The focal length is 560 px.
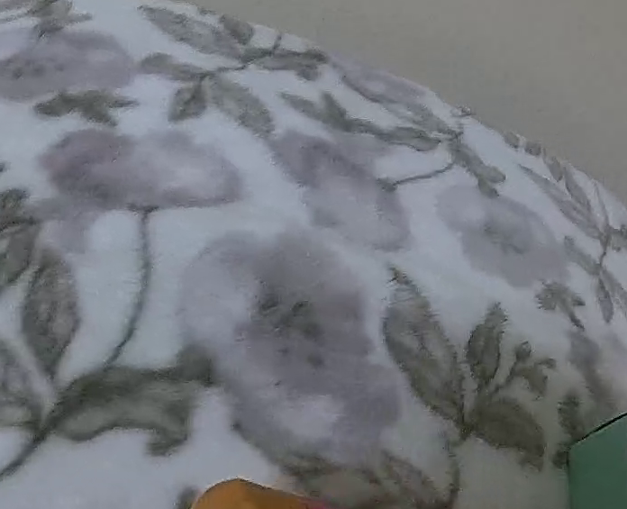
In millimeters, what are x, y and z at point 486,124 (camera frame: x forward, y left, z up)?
(316, -106, 80)

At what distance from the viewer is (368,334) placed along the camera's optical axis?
176mm

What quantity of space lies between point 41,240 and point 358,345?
101 millimetres

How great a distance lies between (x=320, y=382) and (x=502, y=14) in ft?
0.846

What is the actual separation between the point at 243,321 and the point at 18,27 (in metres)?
0.184

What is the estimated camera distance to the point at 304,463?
139 millimetres

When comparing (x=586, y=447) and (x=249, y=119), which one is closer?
(x=586, y=447)

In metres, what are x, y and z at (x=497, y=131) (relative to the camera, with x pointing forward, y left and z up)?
(0.317, -0.113, 0.078)

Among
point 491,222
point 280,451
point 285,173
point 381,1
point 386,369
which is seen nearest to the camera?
point 280,451

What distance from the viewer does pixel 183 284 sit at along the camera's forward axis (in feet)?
0.522

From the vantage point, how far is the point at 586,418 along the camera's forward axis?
0.198 metres

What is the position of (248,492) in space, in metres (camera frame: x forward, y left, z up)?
(0.094, 0.011, -0.043)

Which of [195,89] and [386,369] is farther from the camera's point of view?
[195,89]

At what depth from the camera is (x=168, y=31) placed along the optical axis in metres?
0.254

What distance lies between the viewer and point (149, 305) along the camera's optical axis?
0.151 meters

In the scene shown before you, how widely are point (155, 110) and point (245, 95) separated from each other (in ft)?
0.146

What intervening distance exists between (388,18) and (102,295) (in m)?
0.242

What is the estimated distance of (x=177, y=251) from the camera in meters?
0.166

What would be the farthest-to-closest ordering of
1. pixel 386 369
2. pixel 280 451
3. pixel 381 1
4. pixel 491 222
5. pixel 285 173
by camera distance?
1. pixel 381 1
2. pixel 491 222
3. pixel 285 173
4. pixel 386 369
5. pixel 280 451

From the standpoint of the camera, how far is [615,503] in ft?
0.492

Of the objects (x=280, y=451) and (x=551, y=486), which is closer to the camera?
(x=280, y=451)

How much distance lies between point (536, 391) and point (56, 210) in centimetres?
17.9

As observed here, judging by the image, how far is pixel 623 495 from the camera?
0.148 meters
